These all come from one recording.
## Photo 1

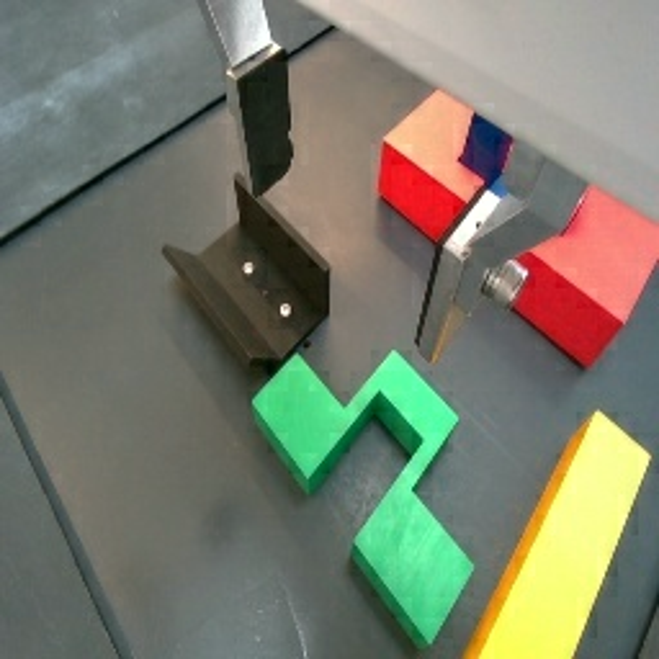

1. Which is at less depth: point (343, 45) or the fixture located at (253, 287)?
The fixture located at (253, 287).
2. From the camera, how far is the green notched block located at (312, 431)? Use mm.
281 mm.
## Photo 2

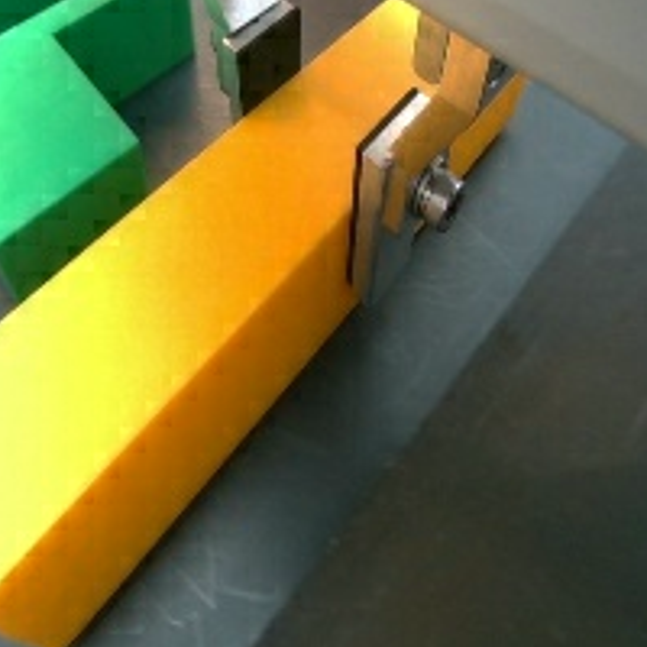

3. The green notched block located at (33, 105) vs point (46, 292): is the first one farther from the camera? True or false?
True.
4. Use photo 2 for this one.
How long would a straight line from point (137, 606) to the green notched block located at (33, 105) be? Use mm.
110 mm.
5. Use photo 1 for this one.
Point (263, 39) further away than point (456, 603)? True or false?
False.
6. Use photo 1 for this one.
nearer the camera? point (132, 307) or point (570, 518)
Point (570, 518).
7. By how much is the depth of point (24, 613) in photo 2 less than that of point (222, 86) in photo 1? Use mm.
412 mm.
